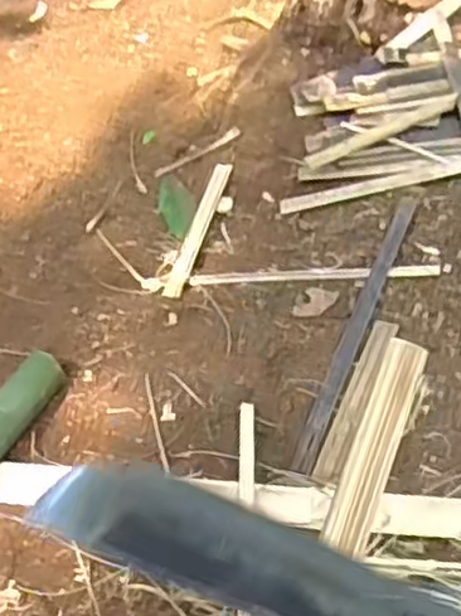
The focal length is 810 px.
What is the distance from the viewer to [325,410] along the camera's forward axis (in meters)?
0.970

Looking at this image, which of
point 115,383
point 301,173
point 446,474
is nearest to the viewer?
point 446,474

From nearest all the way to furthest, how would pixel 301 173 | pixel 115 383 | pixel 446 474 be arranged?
pixel 446 474 < pixel 115 383 < pixel 301 173

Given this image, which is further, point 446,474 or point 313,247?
point 313,247

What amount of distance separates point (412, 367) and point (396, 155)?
89.0 cm

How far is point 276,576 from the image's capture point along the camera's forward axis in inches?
10.08

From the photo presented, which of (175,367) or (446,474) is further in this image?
(175,367)

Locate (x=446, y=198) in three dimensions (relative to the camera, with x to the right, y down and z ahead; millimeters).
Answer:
(291, -144, 1137)

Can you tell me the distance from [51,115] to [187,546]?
1288mm

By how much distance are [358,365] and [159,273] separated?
0.310 m

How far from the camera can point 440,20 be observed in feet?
4.236

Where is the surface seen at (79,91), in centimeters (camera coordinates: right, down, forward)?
(-26.1, -36.8, 146.6)

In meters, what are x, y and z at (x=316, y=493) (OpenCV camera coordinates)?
(0.097, 0.208, 0.896)

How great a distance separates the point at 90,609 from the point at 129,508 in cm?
65.7

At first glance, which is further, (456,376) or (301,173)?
(301,173)

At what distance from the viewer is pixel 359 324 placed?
103.3 centimetres

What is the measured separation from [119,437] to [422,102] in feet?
2.080

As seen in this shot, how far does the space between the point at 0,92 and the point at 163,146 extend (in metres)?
0.400

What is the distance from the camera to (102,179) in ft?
4.249

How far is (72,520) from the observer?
0.757ft

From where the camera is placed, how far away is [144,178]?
4.176ft

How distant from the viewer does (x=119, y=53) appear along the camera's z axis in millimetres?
1542

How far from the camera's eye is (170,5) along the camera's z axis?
5.428 feet
